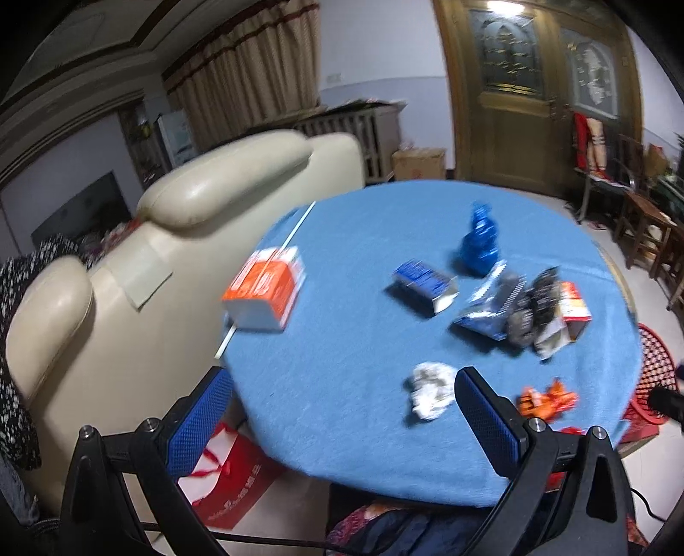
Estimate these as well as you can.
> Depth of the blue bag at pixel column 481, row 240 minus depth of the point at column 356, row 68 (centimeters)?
About -158.4cm
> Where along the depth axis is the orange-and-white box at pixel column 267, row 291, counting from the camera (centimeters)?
About 34.8cm
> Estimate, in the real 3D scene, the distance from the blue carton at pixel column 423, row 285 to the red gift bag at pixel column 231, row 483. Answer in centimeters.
About 65.4cm
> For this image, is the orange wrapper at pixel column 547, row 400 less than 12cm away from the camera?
No
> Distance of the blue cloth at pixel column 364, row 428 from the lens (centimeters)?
About 25.6cm
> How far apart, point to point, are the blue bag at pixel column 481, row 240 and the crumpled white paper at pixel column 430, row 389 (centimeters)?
About 25.0cm
